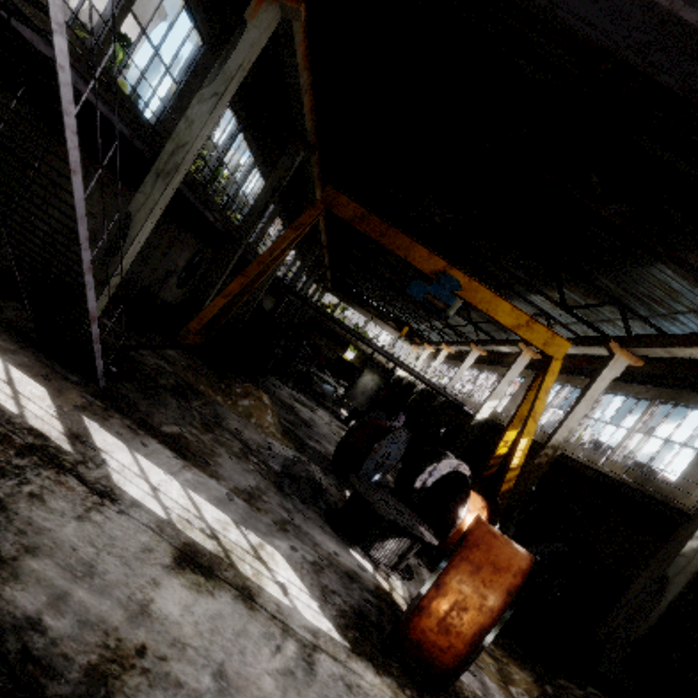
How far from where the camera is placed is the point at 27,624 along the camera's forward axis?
12.0 ft

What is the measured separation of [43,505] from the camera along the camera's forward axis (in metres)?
5.09

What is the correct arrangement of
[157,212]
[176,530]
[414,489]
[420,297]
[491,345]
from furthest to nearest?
[491,345]
[420,297]
[414,489]
[157,212]
[176,530]

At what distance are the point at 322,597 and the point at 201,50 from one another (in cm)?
1458

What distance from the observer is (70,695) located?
11.0 feet

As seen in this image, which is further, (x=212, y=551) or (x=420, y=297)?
(x=420, y=297)

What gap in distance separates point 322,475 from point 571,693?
6.88 m

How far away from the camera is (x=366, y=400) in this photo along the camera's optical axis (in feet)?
60.4

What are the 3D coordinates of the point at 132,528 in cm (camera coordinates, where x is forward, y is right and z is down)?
(578, -237, 196)

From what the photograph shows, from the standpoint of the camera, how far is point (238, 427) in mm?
13100

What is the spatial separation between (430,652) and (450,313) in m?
13.3

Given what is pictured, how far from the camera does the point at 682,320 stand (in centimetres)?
1968

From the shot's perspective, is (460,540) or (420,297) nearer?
(460,540)

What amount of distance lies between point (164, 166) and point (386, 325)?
6012 centimetres

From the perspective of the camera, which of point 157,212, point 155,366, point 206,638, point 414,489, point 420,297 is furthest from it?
point 420,297

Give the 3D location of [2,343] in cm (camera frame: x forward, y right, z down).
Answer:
(825, -543, -8)

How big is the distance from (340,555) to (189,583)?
168 inches

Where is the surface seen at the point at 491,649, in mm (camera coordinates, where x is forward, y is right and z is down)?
(9952, 2409, 5263)

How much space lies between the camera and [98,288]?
36.0ft

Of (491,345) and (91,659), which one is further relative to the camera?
(491,345)

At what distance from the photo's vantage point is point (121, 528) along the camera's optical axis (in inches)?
222

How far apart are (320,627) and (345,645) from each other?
357 mm

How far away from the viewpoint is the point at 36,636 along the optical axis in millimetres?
3601
